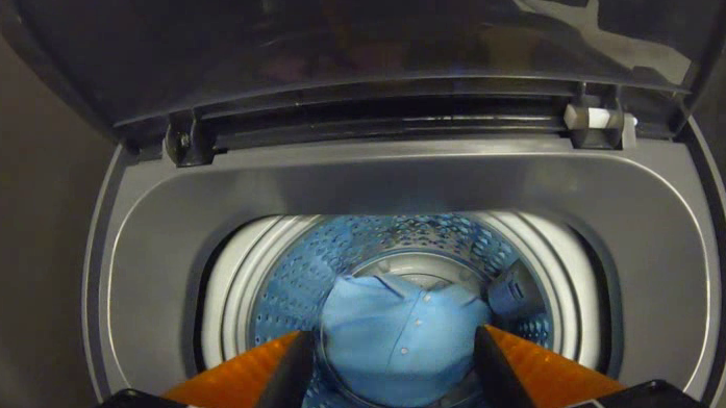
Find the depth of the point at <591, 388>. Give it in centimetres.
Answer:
Roughly 8 centimetres.
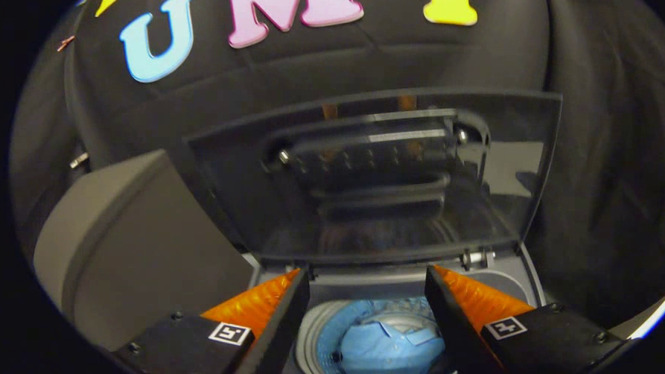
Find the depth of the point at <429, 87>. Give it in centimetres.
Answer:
Roughly 57 centimetres.
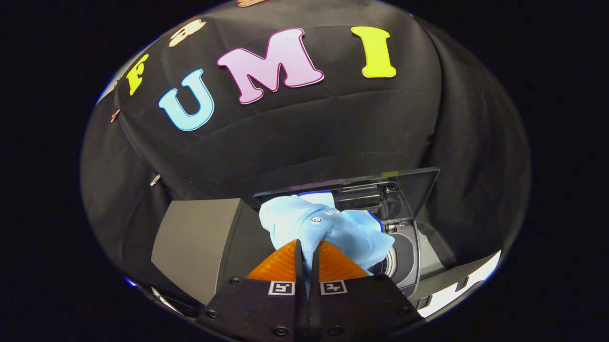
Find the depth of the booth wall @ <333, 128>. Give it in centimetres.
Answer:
Roughly 65 centimetres.
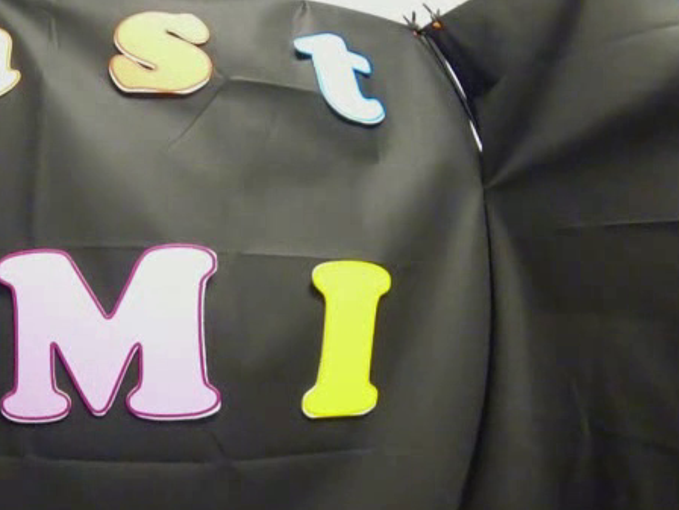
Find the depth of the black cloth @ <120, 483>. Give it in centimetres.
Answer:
Roughly 66 centimetres.
